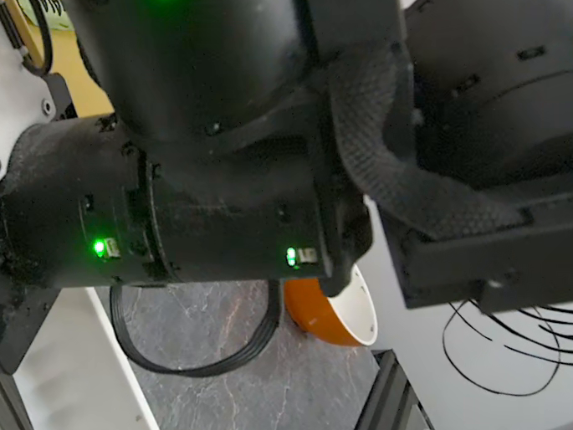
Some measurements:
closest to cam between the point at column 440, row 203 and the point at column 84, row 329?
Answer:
point at column 440, row 203
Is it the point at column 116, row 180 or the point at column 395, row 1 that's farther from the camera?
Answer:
point at column 116, row 180
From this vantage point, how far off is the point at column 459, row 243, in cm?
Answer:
14.0
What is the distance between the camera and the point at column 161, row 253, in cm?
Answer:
16.3
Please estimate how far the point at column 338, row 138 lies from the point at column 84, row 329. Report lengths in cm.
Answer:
18.9
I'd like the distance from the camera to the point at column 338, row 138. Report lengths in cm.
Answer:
13.8
